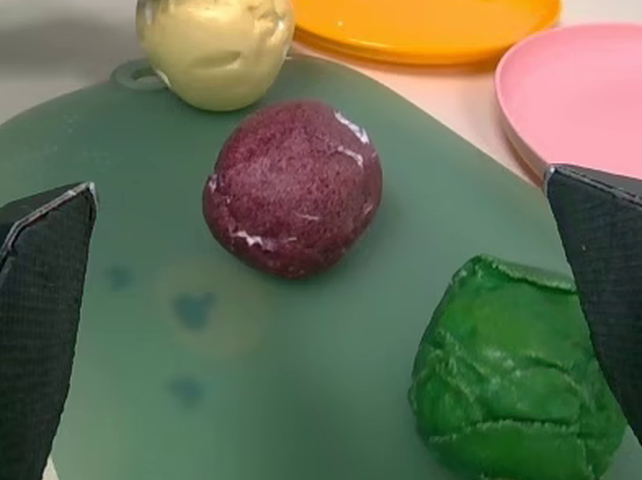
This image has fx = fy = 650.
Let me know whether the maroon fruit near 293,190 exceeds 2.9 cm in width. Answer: Yes
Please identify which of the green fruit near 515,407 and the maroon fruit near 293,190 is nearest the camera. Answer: green fruit
